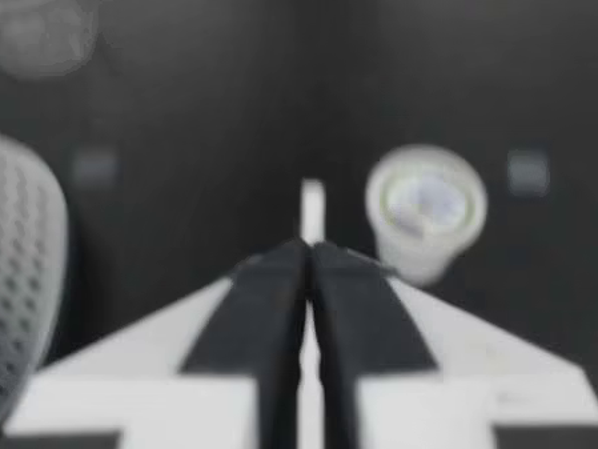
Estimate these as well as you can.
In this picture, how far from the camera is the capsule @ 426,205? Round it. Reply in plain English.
The camera is separated from the capsule @ 426,205 by 0.36 m.
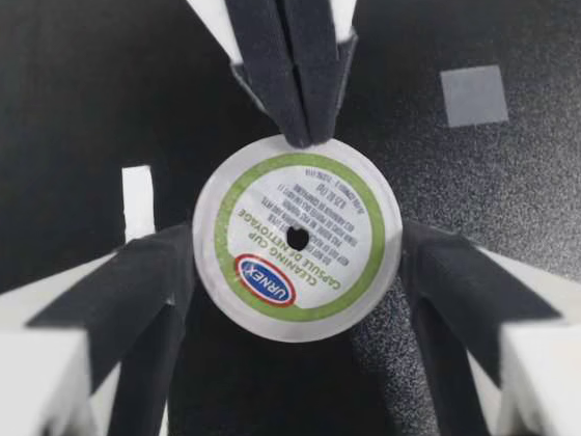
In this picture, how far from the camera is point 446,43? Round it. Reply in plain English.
The camera is separated from point 446,43 by 0.20 m.
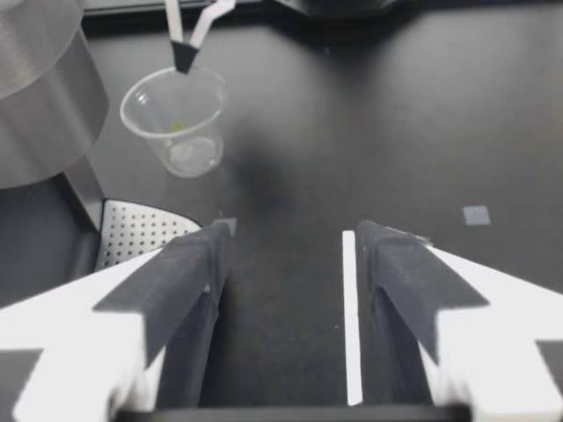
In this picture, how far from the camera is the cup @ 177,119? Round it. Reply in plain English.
The camera is separated from the cup @ 177,119 by 0.54 m.
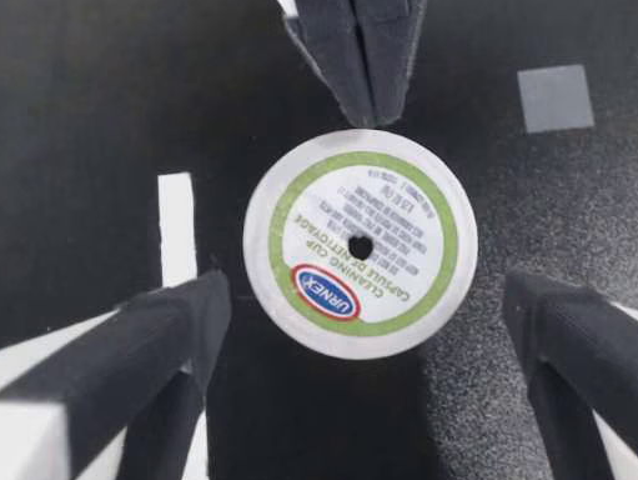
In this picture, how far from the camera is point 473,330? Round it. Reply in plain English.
The camera is separated from point 473,330 by 0.20 m.
